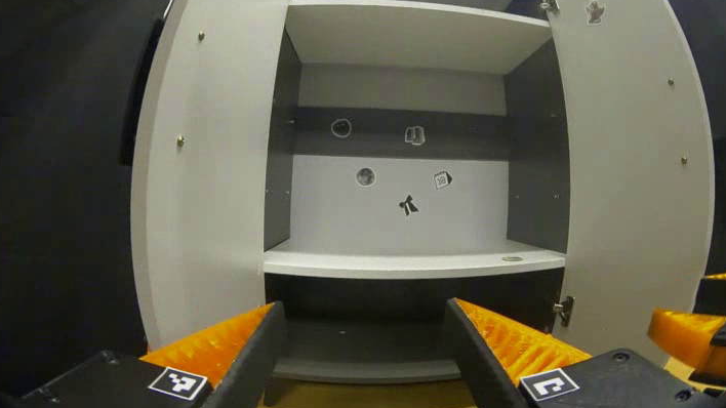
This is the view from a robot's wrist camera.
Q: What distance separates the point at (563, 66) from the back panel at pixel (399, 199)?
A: 0.469m.
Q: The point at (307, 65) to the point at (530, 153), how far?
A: 0.545m.
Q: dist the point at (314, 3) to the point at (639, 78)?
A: 0.494m.
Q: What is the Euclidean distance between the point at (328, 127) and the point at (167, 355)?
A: 0.672m.
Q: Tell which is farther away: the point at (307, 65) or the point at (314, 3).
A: The point at (307, 65).
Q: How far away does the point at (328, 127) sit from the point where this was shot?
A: 0.713m.
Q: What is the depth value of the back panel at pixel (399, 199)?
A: 0.740m.
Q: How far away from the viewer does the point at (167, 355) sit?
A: 0.093m.
